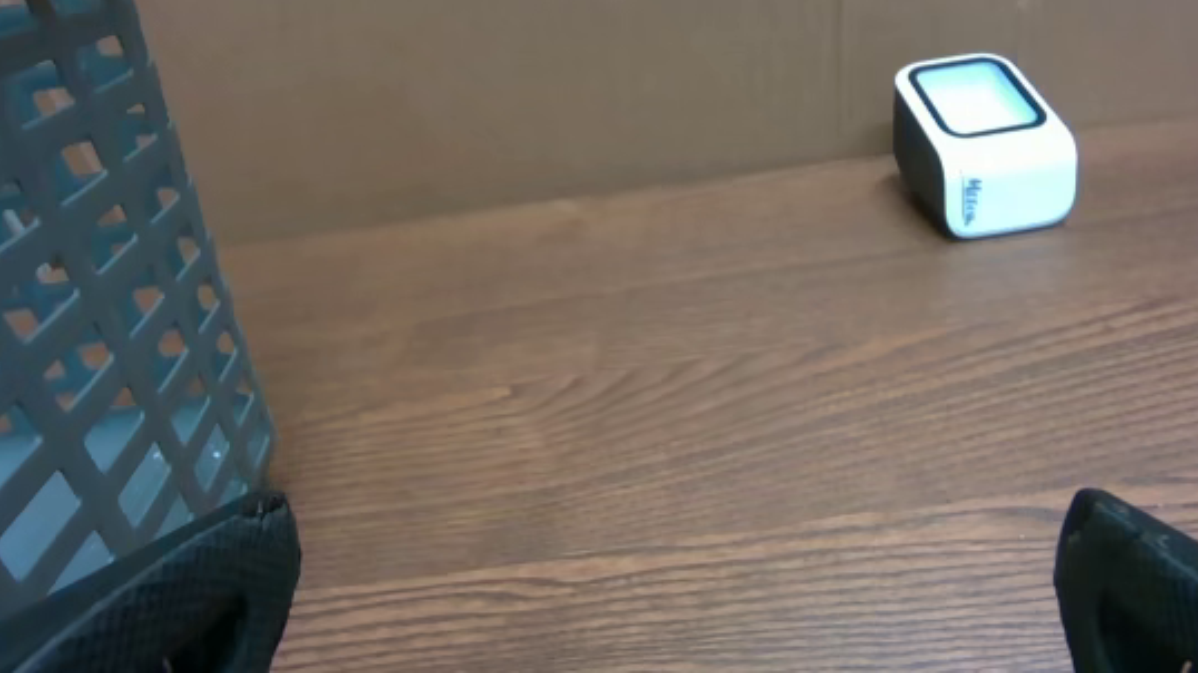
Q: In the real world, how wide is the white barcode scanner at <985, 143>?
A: Just about 4.5in.
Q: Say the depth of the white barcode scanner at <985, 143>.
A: 18.4in or so.
